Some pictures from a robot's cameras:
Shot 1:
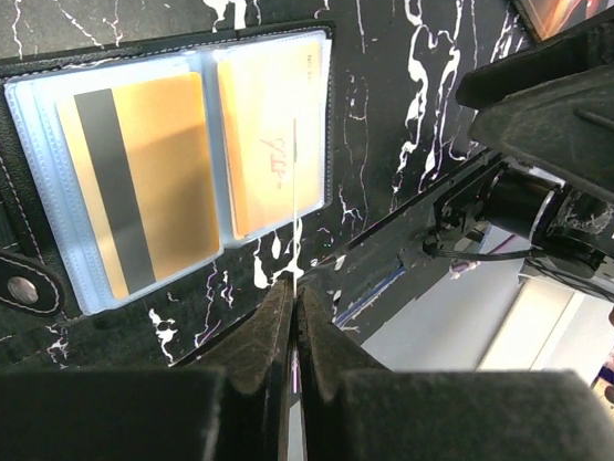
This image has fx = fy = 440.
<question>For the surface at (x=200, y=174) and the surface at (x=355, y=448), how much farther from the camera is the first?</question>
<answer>15.5 cm</answer>
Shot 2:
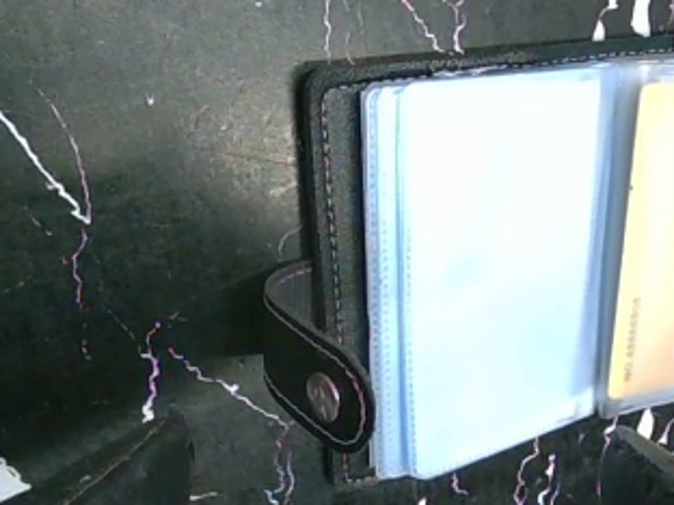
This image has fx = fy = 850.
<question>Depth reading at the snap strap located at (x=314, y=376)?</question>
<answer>16.0 cm</answer>
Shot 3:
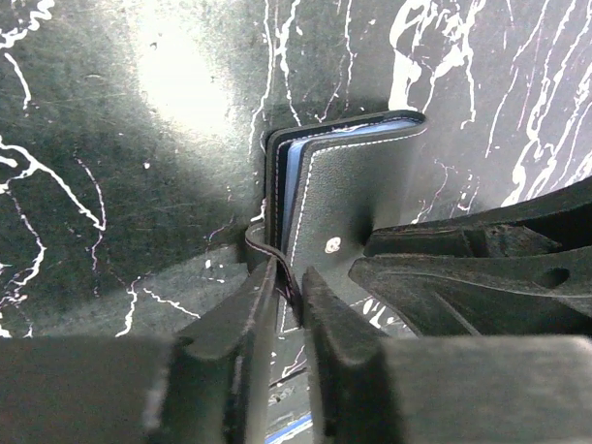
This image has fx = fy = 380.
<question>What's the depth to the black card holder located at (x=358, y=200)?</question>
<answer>16.9 cm</answer>
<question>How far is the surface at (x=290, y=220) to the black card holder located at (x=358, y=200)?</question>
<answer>3.4 cm</answer>
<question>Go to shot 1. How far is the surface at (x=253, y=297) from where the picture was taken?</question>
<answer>26.4 cm</answer>
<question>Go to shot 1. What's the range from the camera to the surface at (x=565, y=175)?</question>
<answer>16.3 cm</answer>
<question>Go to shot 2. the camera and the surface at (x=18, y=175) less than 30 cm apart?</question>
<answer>Yes</answer>
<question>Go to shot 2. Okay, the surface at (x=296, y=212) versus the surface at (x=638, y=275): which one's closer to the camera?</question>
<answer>The surface at (x=296, y=212)</answer>
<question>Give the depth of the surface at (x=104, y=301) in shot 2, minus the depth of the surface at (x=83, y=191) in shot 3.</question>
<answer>5.9 cm</answer>
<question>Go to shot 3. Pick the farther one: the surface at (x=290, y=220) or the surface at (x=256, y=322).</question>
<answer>The surface at (x=290, y=220)</answer>
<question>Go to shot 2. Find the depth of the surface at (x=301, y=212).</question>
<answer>18.9 cm</answer>
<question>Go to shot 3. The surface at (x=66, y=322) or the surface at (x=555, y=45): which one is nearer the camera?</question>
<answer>The surface at (x=66, y=322)</answer>
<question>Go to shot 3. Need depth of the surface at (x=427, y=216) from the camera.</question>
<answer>23.9 cm</answer>
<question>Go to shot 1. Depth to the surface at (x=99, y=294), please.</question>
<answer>17.5 cm</answer>
